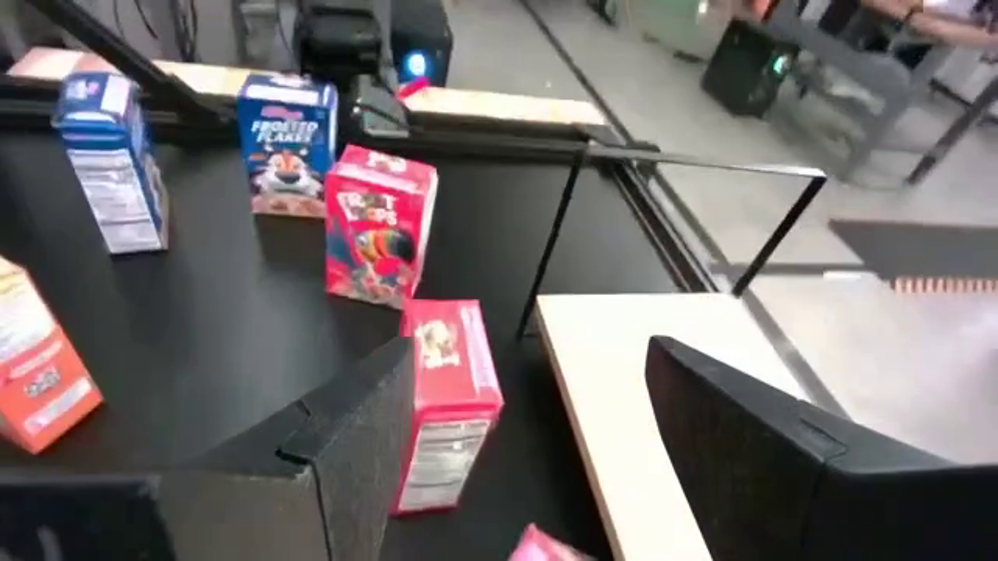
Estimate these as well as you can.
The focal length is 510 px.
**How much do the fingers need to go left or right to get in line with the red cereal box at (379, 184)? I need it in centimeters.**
9.3 cm to the left, more or less.

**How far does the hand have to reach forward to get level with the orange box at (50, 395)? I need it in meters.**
That'd be 0.148 m.

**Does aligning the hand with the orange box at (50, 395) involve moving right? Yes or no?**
No

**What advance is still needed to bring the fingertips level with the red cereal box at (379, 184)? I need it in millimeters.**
Around 263 mm forward.

